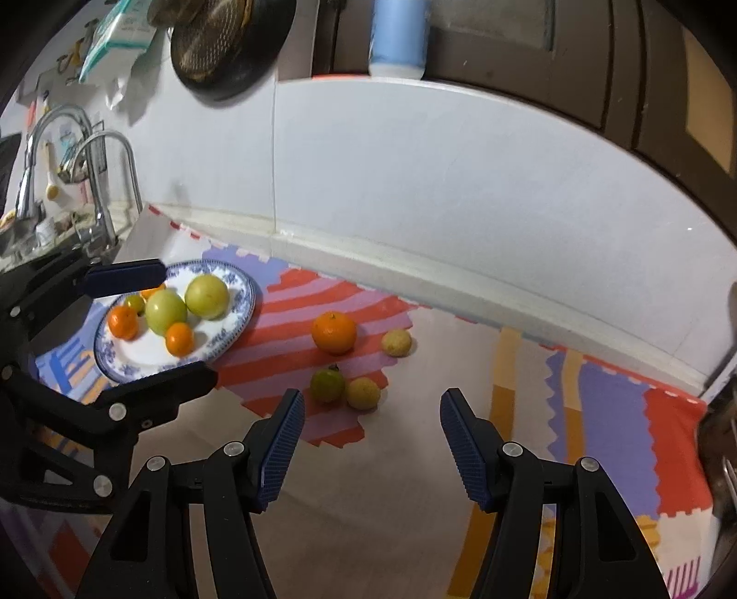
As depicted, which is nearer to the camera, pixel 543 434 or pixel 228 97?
pixel 543 434

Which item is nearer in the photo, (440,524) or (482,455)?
(482,455)

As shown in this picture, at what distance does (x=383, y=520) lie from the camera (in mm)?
157

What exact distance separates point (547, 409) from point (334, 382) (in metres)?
0.209

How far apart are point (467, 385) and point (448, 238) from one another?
0.495 ft

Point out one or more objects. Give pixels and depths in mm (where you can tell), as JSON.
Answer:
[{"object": "sink faucet", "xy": [94, 169]}, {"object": "orange", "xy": [334, 331], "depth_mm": 252}, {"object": "green fruit", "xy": [326, 385], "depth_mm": 216}, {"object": "dark pan", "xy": [231, 42]}, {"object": "small yellow fruit", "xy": [395, 343], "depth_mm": 260}, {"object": "blue-and-white plate", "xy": [231, 331], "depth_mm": 258}]

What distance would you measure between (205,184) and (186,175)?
0.057 metres

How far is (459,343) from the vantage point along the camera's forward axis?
11.34 inches

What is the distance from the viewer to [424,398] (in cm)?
23.9

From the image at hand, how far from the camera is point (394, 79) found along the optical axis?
203mm

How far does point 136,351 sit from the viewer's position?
8.98 inches

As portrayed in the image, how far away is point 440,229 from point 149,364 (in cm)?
33.2

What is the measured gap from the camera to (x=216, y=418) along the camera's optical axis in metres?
0.198

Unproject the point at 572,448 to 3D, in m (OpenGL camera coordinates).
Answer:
(0.189, -0.124, -0.199)

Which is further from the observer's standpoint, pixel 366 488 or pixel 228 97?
pixel 228 97

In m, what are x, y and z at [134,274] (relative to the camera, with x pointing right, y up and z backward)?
(-0.133, 0.024, -0.115)

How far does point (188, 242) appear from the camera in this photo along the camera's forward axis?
0.381 metres

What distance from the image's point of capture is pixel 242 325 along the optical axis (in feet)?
0.872
